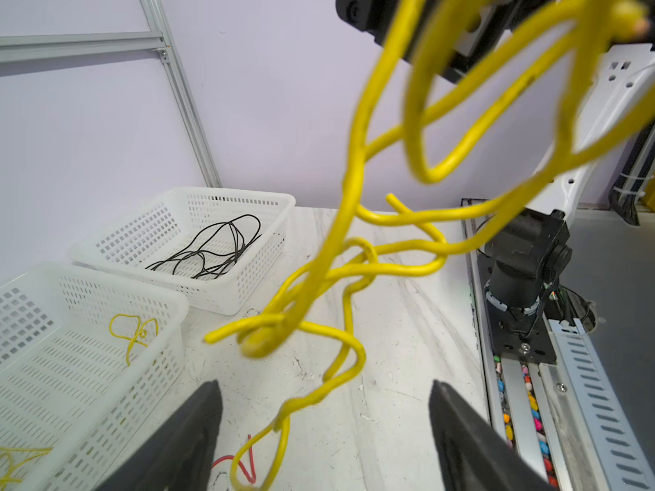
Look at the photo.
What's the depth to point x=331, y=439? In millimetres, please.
311 millimetres, roughly.
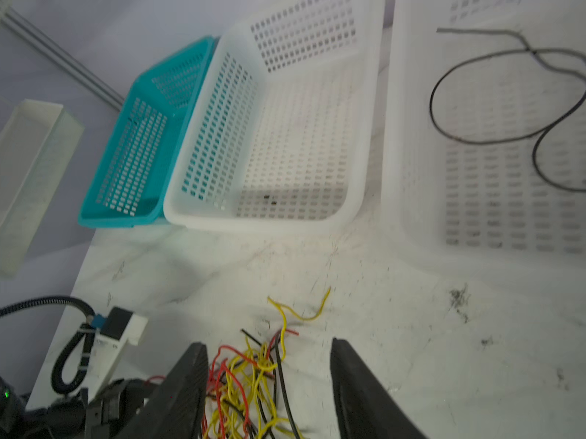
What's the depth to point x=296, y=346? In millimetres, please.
295 millimetres, roughly.
